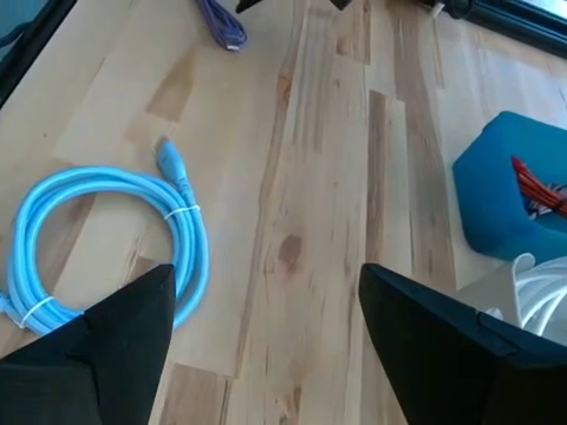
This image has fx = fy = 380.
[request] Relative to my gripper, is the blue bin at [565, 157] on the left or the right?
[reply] right
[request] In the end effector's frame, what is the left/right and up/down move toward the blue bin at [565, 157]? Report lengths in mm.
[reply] right: 318 millimeters; down: 26 millimeters
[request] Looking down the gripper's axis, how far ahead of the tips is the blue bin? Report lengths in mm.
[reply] 281 millimeters
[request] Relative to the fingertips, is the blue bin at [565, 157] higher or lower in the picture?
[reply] higher
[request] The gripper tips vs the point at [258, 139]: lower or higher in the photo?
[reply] lower
